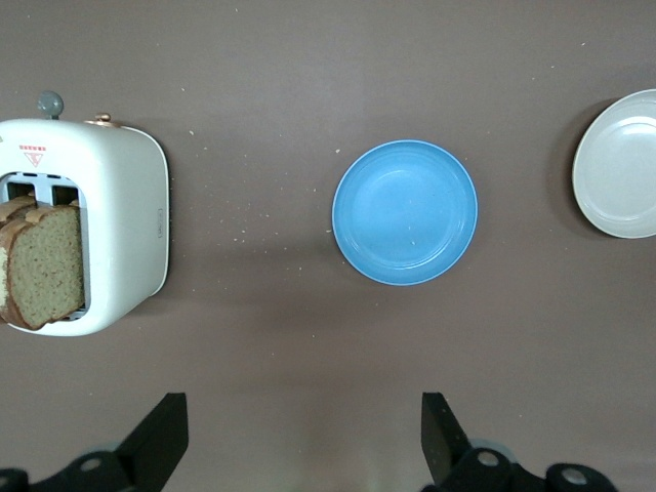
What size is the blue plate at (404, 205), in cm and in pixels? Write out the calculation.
Actual size ≈ 19.9 cm
Opposite edges: (332, 212), (477, 212)
Apparent size = 477 − 332 = 145 px
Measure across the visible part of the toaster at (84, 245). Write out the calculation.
Actual size ≈ 22.1 cm
Opposite edges: (84, 122), (84, 334)
Apparent size = 334 − 122 = 212 px
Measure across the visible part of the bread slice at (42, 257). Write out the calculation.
Actual size ≈ 11.1 cm
Opposite edges: (42, 207), (42, 326)
Apparent size = 326 − 207 = 119 px
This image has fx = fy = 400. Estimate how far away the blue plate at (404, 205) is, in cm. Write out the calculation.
Distance = focal length × actual size ÷ apparent size = 400 × 19.9 ÷ 145 = 54.9 cm
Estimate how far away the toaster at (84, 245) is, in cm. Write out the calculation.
Distance = focal length × actual size ÷ apparent size = 400 × 22.1 ÷ 212 = 41.7 cm
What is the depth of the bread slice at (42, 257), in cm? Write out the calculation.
Distance = focal length × actual size ÷ apparent size = 400 × 11.1 ÷ 119 = 37.3 cm
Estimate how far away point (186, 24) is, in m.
0.499
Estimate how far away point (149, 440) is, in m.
0.118
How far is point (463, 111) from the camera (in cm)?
53.4
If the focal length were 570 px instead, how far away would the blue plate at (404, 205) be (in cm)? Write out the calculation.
Distance = focal length × actual size ÷ apparent size = 570 × 19.9 ÷ 145 = 78.2 cm
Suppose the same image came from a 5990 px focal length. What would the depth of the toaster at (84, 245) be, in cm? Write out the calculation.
Distance = focal length × actual size ÷ apparent size = 5990 × 22.1 ÷ 212 = 624.4 cm
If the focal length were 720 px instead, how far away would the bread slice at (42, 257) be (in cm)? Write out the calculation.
Distance = focal length × actual size ÷ apparent size = 720 × 11.1 ÷ 119 = 67.2 cm
